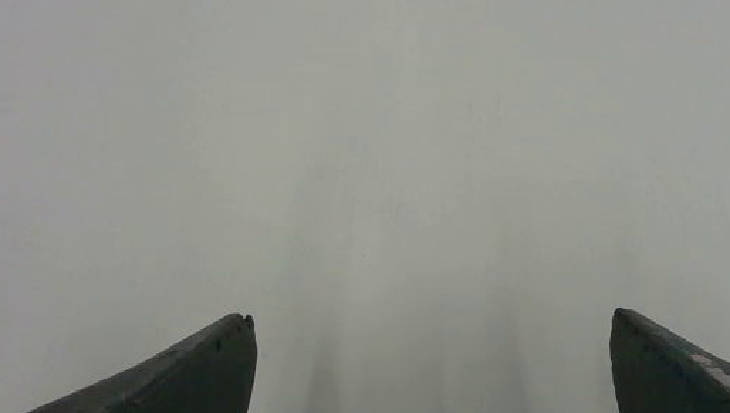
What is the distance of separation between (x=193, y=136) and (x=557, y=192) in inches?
5.89

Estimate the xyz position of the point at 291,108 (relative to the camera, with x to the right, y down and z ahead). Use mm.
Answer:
(-30, -41, 268)

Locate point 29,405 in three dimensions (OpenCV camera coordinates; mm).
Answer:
(-110, 66, 211)

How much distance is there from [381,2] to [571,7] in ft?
0.293

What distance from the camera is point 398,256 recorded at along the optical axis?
0.743 feet

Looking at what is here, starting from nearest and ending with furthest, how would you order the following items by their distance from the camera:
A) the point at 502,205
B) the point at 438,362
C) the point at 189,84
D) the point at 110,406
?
the point at 110,406, the point at 438,362, the point at 502,205, the point at 189,84

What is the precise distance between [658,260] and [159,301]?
0.593ft

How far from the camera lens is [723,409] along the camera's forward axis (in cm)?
8.4

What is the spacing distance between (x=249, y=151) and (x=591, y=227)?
5.49 inches

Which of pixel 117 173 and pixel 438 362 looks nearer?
pixel 438 362

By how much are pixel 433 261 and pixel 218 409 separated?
4.55 inches

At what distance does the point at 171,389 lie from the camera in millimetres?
102

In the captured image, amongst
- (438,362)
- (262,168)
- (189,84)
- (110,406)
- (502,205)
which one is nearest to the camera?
(110,406)

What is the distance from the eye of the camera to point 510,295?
213 mm

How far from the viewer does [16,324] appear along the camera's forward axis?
0.228m

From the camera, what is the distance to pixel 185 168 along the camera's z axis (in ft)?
0.844

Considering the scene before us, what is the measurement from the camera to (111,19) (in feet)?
1.009

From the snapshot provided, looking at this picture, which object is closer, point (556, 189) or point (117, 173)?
point (556, 189)

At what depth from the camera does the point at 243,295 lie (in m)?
0.225

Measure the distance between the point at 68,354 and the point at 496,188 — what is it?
0.164 metres

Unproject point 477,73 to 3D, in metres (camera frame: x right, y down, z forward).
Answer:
(0.050, -0.058, 0.268)

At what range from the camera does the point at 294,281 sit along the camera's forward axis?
8.88 inches
